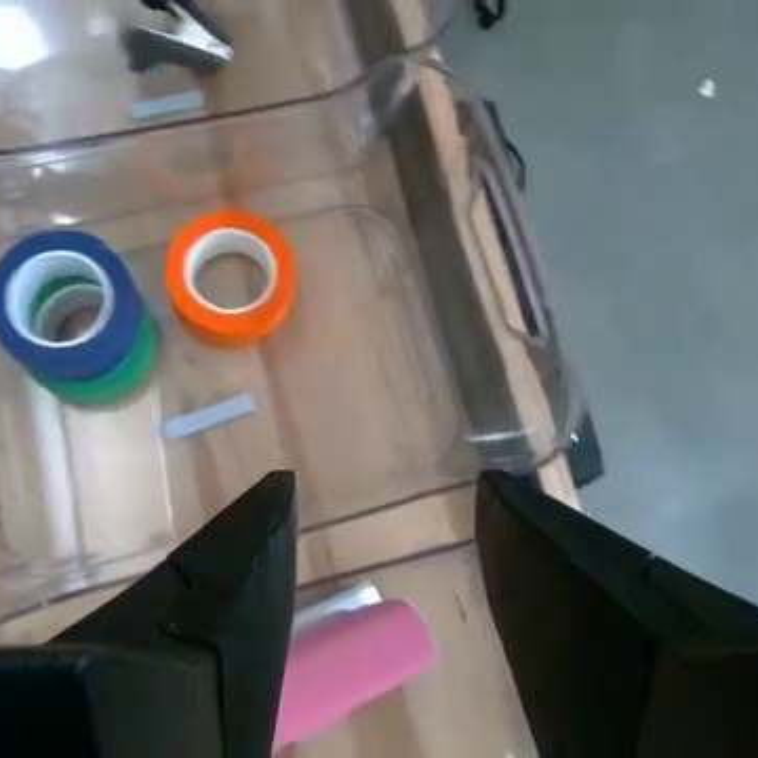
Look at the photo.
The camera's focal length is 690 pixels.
[request] If this shot were printed on clear film and looked at from the front, would the green roll near 110,388 appear on the left or right of the orange tape roll near 230,232?
A. left
B. right
[reply] A
[request] If crop_x is updated from the orange tape roll near 230,232's center x to the green roll near 110,388's center x, does the crop move toward the left or right?
A. right
B. left
[reply] B
[request] For the blue roll near 53,255 to switch to the other side of the gripper, must it move right or left in the camera's view?
A. right
B. left
[reply] A
